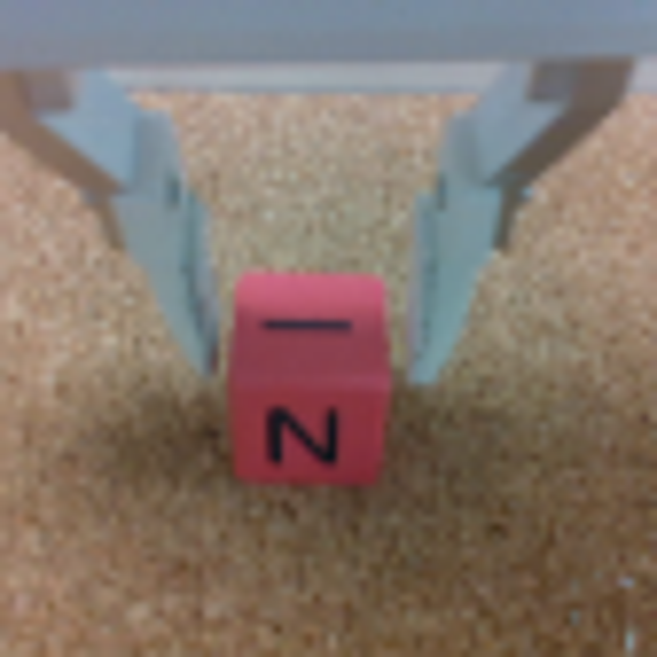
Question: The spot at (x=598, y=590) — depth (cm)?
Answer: 17.9 centimetres.

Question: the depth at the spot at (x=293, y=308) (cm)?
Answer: The depth is 17.6 centimetres.

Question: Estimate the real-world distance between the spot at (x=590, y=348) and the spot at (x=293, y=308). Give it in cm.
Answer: 9.4 centimetres or so.

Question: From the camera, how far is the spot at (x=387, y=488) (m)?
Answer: About 0.194 metres from the camera.

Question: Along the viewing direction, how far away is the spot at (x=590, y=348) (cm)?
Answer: Maybe 22.7 centimetres.

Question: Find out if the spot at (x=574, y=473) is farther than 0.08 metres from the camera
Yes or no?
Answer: yes

